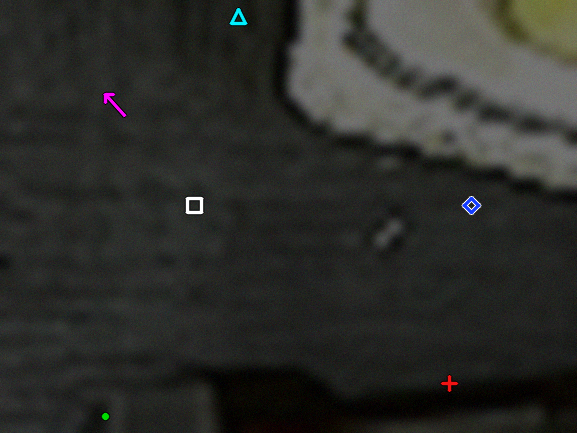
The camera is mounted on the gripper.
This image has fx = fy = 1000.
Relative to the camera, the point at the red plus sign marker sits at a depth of 633 millimetres.
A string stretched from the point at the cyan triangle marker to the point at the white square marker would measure 113 millimetres.
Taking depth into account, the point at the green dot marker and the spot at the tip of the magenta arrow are 179 millimetres apart.
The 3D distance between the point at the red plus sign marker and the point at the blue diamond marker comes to 116 millimetres.
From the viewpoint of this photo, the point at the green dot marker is 547 millimetres away.
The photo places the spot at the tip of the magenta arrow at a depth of 596 millimetres.
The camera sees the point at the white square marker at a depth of 605 millimetres.
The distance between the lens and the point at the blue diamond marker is 634 millimetres.
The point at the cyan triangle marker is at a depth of 607 millimetres.
